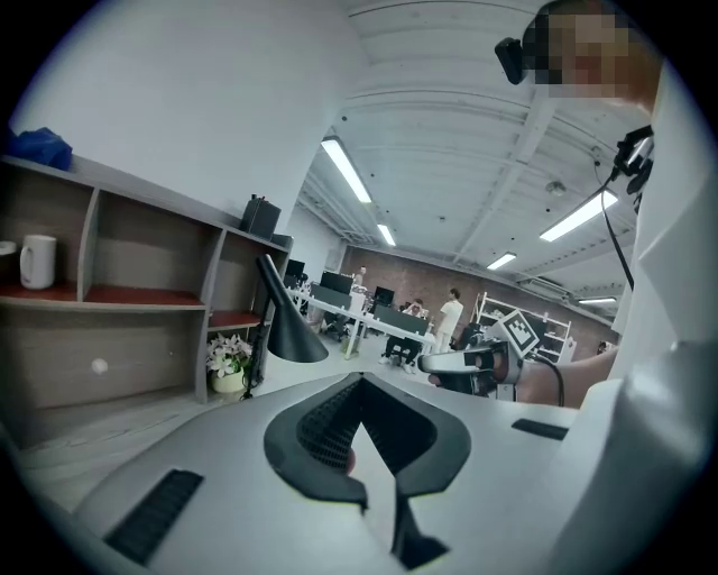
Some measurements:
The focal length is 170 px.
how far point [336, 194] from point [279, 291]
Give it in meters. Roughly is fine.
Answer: Close to 3.5 m.
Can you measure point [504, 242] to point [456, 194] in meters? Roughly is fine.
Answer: ~1.5 m
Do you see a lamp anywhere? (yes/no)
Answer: yes
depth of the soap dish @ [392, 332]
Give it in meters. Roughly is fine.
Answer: This photo doesn't show any soap dish.
